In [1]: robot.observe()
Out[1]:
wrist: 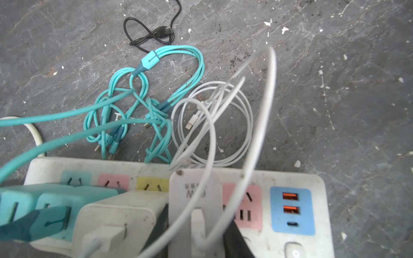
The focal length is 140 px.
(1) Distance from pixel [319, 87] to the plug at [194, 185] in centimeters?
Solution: 19.4cm
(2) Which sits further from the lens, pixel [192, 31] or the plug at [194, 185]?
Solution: pixel [192, 31]
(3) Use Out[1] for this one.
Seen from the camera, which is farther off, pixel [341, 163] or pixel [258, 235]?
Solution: pixel [341, 163]
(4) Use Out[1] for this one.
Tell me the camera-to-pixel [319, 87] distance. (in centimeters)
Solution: 17.6cm
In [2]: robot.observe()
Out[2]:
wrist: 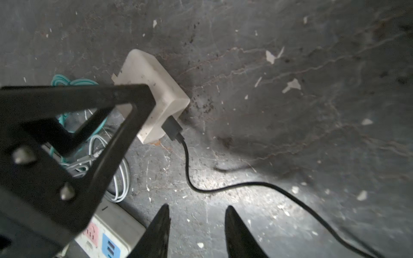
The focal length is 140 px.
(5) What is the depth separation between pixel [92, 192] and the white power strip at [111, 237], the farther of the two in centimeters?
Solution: 10.4cm
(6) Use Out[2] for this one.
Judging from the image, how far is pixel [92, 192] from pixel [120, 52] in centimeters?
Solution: 14.8cm
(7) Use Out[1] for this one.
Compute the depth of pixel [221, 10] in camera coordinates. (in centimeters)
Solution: 21.7cm
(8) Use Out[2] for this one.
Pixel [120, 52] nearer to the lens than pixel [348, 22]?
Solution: no
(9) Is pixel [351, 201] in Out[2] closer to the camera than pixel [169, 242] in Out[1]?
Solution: no
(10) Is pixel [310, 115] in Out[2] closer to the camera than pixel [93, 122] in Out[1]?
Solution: yes
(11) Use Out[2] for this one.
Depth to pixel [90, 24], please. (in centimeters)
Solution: 17.9cm
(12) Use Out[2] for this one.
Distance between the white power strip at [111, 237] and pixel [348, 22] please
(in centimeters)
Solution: 28.2cm
